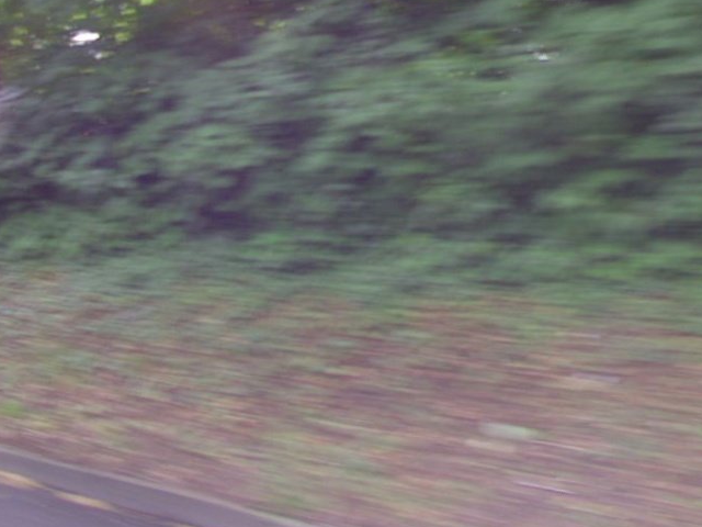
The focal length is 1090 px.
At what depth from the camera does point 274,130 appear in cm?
856

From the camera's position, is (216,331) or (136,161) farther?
(136,161)

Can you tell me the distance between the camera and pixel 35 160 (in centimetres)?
988

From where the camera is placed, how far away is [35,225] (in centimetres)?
1043

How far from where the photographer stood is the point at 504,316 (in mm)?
6608

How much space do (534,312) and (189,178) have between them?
3.46 meters

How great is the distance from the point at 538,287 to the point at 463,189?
210 centimetres

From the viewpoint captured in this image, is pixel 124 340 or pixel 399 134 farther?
pixel 399 134

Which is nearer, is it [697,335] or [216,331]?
[697,335]

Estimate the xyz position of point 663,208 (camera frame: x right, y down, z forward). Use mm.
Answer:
(1876, -332, 6759)

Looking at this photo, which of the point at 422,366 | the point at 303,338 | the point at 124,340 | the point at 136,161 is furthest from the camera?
the point at 136,161

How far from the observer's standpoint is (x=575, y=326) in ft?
20.8

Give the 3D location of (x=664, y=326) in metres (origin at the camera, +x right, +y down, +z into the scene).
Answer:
(1.68, 0.32, 6.06)

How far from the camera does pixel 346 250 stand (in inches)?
316

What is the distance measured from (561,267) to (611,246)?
0.38 m

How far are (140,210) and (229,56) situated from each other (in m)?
1.72

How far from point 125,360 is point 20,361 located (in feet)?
3.23

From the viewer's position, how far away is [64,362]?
310 inches

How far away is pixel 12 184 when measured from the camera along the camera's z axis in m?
10.5

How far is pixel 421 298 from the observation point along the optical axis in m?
7.19

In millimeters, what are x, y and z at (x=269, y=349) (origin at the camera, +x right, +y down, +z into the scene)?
(-532, 535, 7079)

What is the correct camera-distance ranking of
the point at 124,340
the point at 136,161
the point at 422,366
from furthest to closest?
the point at 136,161
the point at 124,340
the point at 422,366

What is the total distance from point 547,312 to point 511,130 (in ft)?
4.64
